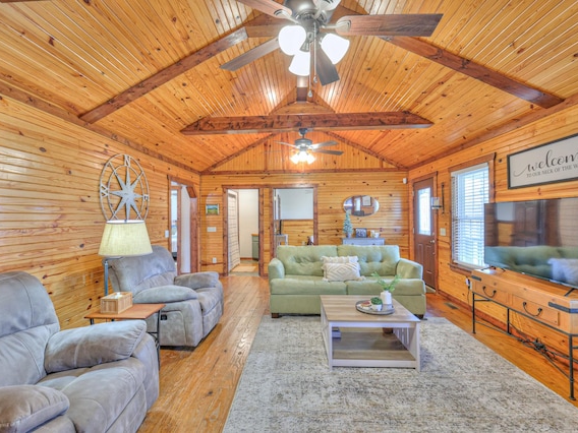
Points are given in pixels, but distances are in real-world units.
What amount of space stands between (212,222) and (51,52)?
4836 mm

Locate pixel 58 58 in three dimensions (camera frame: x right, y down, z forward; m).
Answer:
(-1.87, -1.28, 2.21)

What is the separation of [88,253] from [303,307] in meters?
2.74

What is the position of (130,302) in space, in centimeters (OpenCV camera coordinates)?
(-149, 81, 258)

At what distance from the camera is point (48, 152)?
264 centimetres

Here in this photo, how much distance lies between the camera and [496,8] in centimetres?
212

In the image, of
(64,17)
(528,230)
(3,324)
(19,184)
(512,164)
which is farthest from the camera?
(512,164)

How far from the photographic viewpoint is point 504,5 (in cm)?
208

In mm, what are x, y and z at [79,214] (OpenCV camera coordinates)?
(-2307, -17, 3014)

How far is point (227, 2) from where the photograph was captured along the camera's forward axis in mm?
2409

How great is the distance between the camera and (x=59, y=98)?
8.66 feet

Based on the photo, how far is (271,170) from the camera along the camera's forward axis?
668 centimetres

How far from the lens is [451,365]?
2.64 m

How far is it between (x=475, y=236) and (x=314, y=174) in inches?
139

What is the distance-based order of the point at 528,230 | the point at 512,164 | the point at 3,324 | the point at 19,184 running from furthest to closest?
the point at 512,164 → the point at 528,230 → the point at 19,184 → the point at 3,324

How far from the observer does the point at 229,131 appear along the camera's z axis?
4.45m

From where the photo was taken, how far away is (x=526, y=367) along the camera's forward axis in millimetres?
2639

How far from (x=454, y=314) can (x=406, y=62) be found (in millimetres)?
3409

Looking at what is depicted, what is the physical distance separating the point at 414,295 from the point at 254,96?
146 inches

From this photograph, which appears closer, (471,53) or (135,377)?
(135,377)

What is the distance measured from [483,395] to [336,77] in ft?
8.98

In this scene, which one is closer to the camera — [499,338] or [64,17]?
[64,17]

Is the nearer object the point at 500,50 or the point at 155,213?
the point at 500,50
